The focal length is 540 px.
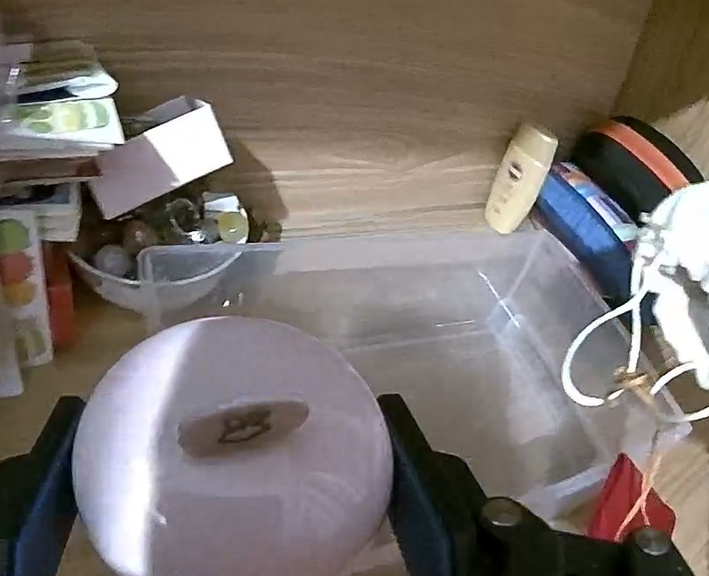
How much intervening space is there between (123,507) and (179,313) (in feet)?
0.686

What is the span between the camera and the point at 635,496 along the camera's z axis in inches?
8.14

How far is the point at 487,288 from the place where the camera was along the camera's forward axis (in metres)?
0.355

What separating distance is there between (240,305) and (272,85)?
0.144 m

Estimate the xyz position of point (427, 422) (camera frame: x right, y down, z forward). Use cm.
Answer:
(4.3, 7.6, 30.3)

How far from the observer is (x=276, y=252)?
265 millimetres

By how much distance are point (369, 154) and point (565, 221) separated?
182 mm

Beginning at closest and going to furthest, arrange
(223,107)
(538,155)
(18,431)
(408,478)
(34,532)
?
(34,532), (408,478), (18,431), (223,107), (538,155)

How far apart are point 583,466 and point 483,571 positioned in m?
0.277

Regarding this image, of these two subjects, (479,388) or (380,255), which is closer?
(380,255)

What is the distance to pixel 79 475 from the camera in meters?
0.081

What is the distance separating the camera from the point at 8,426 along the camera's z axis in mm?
221

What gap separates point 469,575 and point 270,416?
0.132 feet

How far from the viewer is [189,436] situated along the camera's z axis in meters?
0.078

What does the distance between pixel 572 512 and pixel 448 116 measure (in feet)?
0.987

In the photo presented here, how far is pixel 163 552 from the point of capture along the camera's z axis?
73 millimetres

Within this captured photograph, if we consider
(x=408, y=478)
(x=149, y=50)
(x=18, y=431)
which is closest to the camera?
(x=408, y=478)

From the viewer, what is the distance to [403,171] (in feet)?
1.426

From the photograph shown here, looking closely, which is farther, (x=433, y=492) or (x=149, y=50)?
(x=149, y=50)

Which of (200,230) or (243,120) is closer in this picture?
(200,230)

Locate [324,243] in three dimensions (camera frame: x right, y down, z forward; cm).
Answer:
(-1.5, -2.3, 27.3)

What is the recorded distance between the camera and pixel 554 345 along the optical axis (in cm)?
34.1

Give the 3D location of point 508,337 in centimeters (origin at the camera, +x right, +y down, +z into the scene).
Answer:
(11.0, 3.4, 37.1)
